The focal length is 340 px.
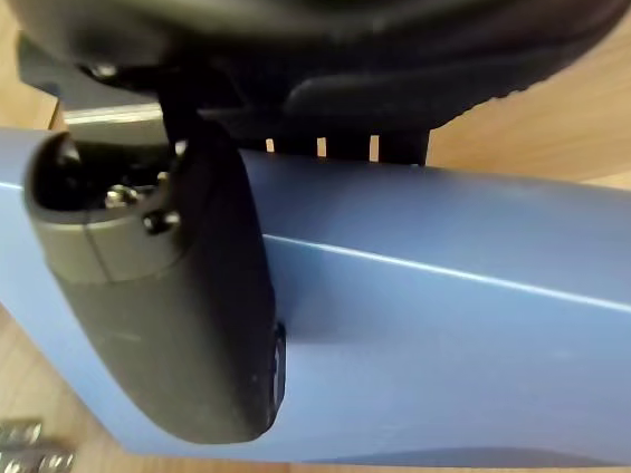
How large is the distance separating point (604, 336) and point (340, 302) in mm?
55

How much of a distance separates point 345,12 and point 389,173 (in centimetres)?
4.9

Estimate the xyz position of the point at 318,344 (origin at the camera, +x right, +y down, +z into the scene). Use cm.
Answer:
(0.1, 2.9, 9.3)

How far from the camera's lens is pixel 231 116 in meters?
0.065

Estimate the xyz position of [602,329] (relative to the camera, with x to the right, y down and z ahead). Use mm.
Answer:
(58, 19, 69)

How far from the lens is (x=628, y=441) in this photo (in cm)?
10.1

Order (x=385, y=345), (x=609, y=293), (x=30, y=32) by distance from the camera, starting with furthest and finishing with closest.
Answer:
1. (x=385, y=345)
2. (x=609, y=293)
3. (x=30, y=32)

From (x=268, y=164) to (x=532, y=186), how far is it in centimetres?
6.7

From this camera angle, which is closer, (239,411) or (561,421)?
(239,411)

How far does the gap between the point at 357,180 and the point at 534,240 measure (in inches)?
1.59

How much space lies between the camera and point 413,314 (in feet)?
0.252

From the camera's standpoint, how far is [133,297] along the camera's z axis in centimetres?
4.8

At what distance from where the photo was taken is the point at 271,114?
0.065 metres

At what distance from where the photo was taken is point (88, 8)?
0.038m

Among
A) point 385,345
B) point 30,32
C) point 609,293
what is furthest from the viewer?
point 385,345

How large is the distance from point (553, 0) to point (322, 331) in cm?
7.7

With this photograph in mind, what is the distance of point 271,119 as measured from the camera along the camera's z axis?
0.068 meters

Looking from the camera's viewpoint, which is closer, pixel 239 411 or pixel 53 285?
pixel 239 411

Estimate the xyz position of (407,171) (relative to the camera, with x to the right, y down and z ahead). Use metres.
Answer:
(0.024, -0.017, 0.087)

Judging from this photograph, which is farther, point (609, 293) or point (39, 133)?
point (39, 133)

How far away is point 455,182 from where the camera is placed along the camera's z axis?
8.5 cm

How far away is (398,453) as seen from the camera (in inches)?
5.26

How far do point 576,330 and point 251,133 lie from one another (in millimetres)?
82
